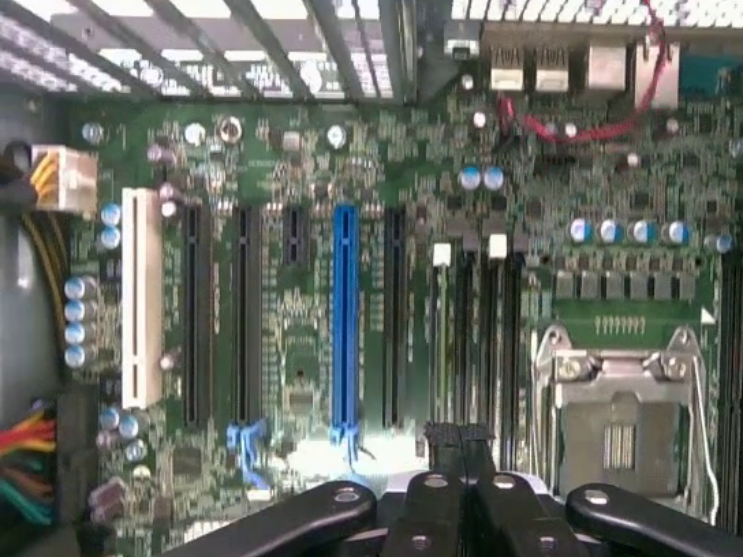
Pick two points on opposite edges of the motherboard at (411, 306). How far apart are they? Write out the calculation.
True size ≈ 27.2 cm
Endpoints: (68, 333), (721, 283)
Size in the image = √((721 − 68)² + (333 − 283)²) = 655 px
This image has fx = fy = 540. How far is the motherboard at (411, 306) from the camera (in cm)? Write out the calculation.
Distance = focal length × true size ÷ size in the image = 540 × 27.2 ÷ 655 = 22.4 cm
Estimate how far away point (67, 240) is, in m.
0.219
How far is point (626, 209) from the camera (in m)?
0.228
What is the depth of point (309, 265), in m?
0.224
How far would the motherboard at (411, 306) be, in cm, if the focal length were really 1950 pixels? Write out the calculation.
Distance = focal length × true size ÷ size in the image = 1950 × 27.2 ÷ 655 = 81.0 cm
